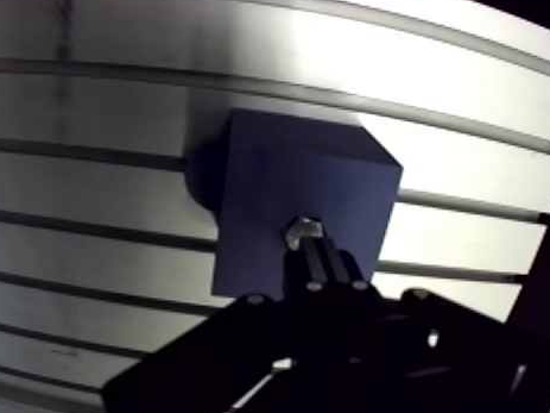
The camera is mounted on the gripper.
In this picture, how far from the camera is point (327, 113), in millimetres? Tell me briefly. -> 248 millimetres from the camera.
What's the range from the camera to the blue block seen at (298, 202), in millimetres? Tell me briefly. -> Around 192 millimetres.
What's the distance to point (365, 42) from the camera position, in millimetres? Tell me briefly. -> 233 millimetres.
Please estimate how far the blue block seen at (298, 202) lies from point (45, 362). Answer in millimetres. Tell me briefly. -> Close to 257 millimetres.
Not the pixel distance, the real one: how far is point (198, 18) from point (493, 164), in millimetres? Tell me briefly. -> 197 millimetres or so.
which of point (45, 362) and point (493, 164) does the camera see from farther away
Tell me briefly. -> I think point (45, 362).
